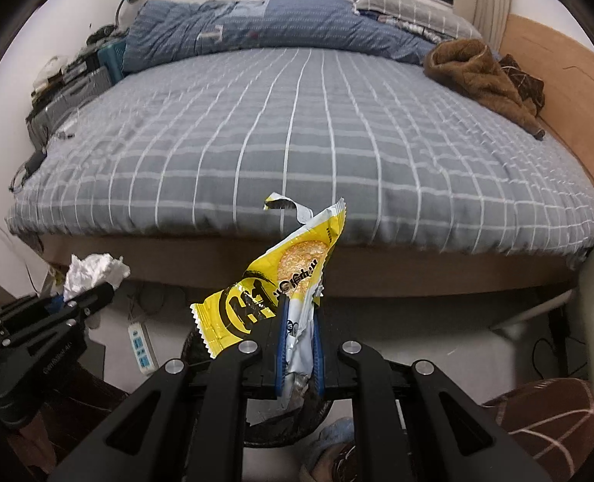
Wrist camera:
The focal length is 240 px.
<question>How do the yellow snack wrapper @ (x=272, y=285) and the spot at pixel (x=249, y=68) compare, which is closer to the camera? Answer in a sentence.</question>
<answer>The yellow snack wrapper @ (x=272, y=285) is closest.</answer>
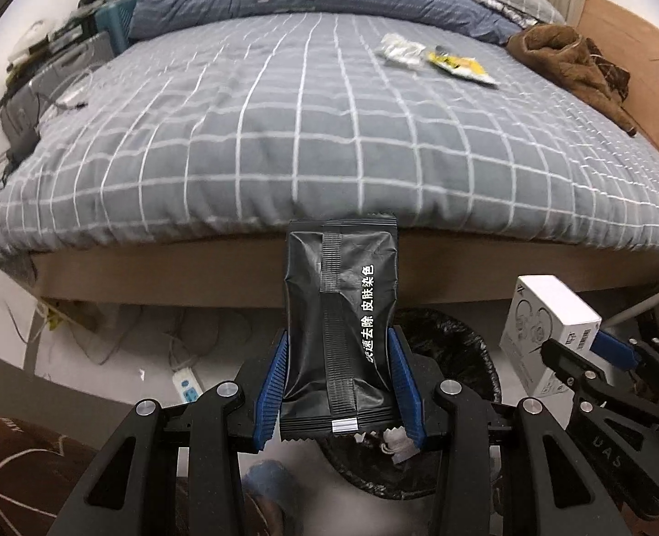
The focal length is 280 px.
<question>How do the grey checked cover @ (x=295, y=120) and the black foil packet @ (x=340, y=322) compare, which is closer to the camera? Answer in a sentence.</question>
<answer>The black foil packet is closest.</answer>
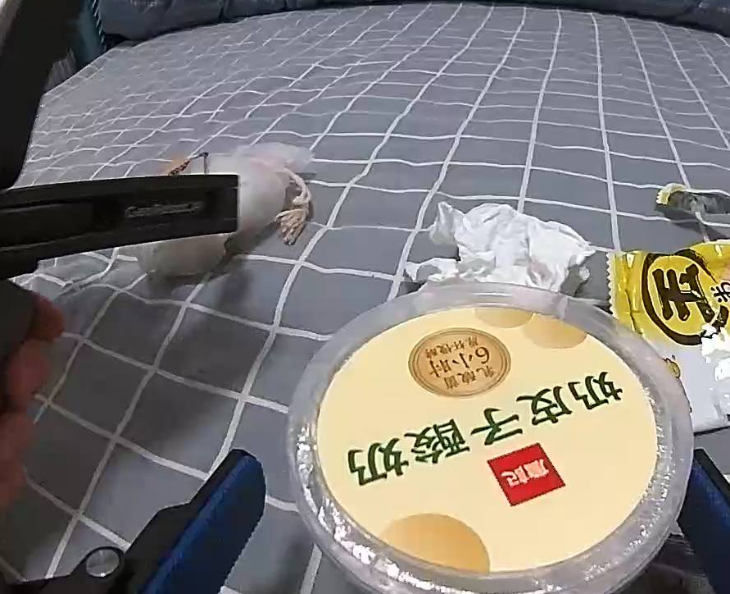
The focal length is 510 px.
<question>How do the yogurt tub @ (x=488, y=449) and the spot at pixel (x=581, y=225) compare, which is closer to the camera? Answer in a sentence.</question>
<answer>The yogurt tub @ (x=488, y=449) is closest.</answer>
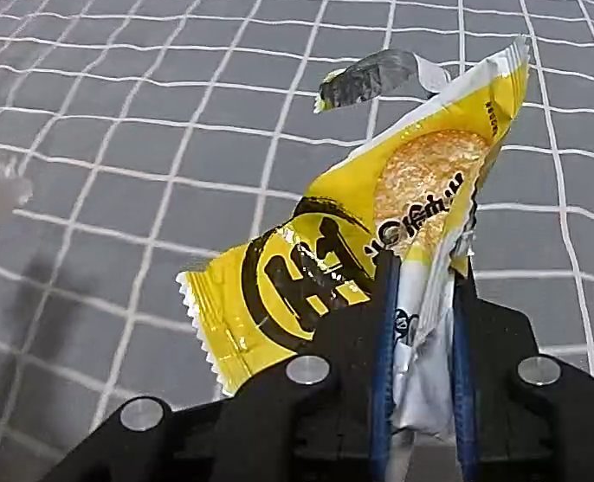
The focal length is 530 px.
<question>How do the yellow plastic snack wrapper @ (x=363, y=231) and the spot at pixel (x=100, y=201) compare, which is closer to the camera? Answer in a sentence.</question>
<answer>The yellow plastic snack wrapper @ (x=363, y=231) is closest.</answer>
